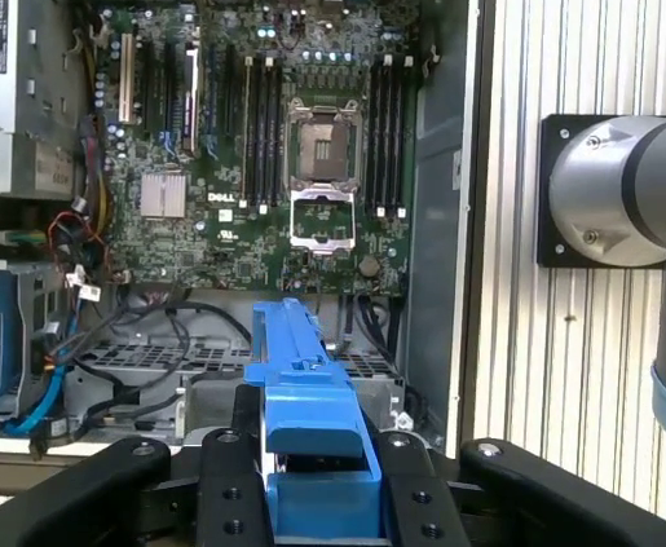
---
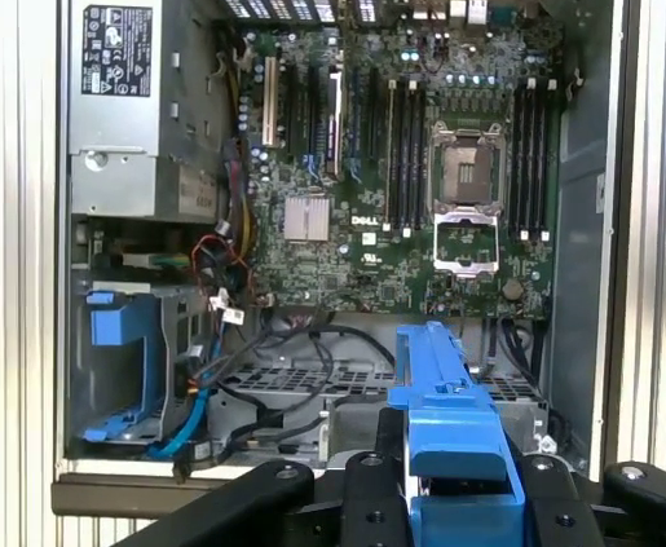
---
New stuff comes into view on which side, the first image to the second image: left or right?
Left

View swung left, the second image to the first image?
No

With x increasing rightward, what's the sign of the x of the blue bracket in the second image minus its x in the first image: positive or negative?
Positive

